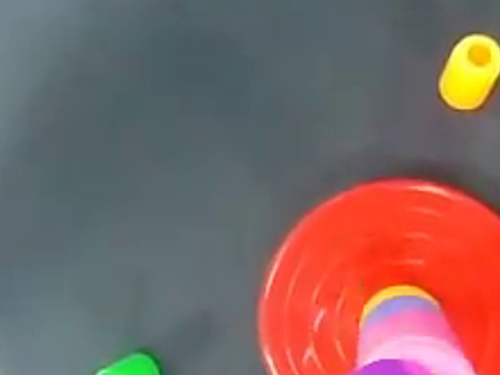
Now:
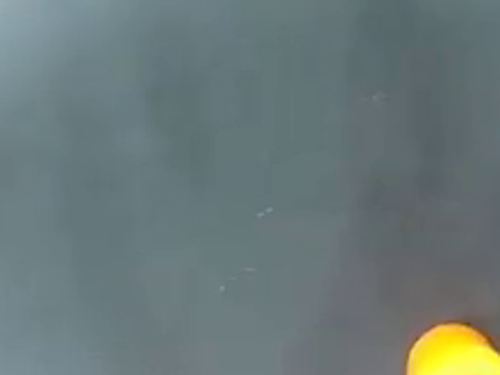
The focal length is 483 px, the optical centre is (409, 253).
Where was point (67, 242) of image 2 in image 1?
[205, 92]
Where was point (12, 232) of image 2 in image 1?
[151, 105]
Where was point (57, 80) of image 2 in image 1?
[166, 8]
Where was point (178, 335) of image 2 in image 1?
[305, 114]
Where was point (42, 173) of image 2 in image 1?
[171, 61]
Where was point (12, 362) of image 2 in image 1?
[164, 192]
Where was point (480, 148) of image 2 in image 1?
out of view
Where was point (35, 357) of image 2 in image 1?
[187, 177]
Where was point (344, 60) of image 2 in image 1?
out of view
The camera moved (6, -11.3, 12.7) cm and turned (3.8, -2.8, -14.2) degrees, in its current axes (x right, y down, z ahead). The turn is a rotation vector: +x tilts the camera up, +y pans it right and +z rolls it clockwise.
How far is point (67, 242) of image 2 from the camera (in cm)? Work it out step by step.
Match in image 1: (205, 92)
Lens distortion: too large to triangulate
Depth ~ 17.8 cm
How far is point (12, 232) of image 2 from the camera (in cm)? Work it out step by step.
Match in image 1: (151, 105)
Lens distortion: too large to triangulate
Depth ~ 17.9 cm
